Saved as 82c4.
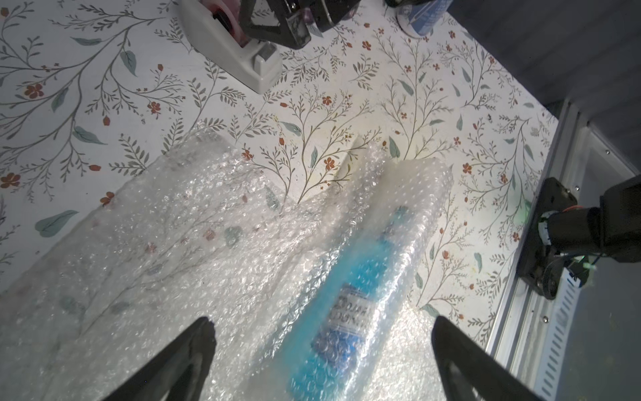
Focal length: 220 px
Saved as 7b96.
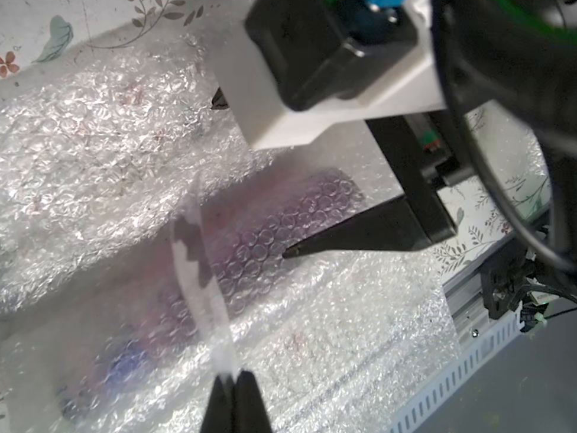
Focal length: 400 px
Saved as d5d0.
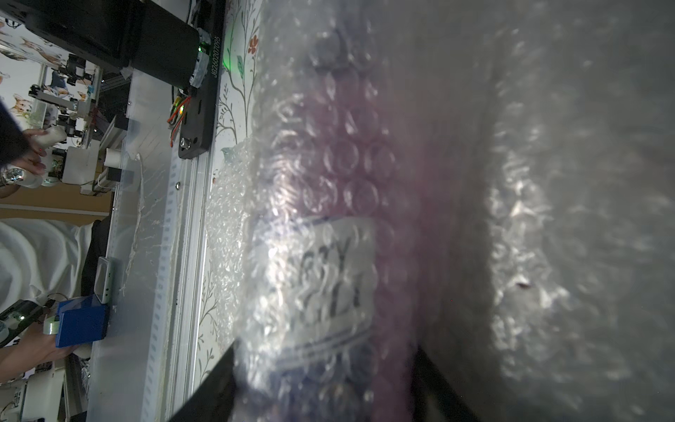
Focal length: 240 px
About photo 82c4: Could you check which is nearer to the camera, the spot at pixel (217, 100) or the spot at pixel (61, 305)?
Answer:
The spot at pixel (61, 305)
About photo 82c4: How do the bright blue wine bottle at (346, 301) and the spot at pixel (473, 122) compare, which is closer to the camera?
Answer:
The bright blue wine bottle at (346, 301)
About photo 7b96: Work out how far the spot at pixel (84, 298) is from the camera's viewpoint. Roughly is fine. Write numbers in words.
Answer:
Twenty-three centimetres
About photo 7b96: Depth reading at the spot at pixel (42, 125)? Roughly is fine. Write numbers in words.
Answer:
Twenty centimetres
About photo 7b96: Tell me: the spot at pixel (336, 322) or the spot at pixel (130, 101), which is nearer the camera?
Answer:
The spot at pixel (130, 101)
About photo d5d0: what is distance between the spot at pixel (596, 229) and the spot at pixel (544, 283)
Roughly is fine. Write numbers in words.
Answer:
Two centimetres
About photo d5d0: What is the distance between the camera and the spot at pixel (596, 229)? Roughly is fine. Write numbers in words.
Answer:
Six centimetres
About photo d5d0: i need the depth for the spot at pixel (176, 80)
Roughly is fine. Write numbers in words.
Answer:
Twenty-five centimetres
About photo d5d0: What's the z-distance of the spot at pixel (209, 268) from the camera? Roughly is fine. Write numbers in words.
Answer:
Twenty-one centimetres
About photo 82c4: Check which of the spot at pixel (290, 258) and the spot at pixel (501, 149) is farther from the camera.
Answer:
The spot at pixel (501, 149)
